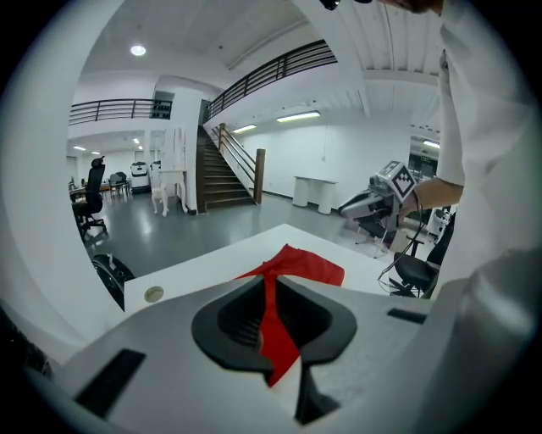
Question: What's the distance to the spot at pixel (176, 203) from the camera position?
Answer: Roughly 2.50 m.

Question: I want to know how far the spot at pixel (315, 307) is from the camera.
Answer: Estimated at 0.06 m.

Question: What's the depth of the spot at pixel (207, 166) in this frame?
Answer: That's 3.00 m.

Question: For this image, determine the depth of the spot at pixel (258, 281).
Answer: About 0.09 m from the camera.

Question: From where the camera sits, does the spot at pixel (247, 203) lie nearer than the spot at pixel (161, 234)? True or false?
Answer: False

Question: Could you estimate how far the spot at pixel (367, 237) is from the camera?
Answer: 2.17 m, roughly.

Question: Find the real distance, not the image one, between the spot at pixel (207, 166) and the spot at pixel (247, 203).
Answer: 1.47 m or so.

